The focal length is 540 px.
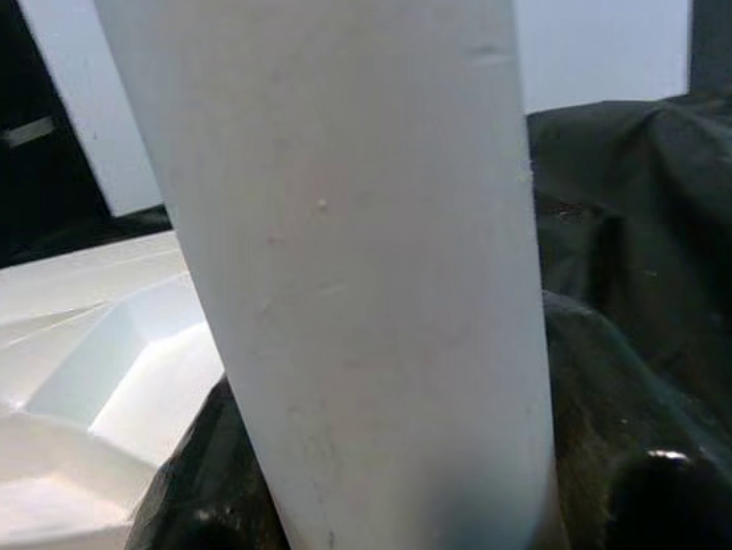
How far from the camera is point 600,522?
0.06 metres

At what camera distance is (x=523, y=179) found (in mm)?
56

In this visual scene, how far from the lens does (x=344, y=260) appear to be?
5.2 cm

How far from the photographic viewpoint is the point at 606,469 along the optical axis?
2.15 inches

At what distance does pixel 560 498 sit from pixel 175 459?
44mm

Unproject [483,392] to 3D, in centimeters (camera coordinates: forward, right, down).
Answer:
(5.5, 1.2, 1.2)

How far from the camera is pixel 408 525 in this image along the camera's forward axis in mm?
57

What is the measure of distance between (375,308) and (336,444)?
0.01m

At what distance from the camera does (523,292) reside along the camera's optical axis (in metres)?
0.06

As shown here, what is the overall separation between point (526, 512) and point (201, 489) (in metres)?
0.04

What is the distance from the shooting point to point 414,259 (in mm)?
52

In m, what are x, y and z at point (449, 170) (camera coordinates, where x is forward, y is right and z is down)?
(0.052, 0.008, -0.010)

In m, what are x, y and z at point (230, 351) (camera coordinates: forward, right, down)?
(0.057, -0.014, 0.008)

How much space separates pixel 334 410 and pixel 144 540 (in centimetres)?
2.3

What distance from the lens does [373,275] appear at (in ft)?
0.17

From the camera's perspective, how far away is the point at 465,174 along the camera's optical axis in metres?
0.05
